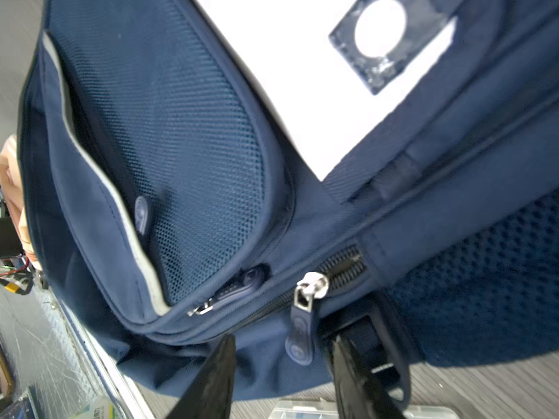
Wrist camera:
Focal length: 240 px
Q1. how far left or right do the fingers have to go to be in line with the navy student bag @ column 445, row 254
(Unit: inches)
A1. right 2

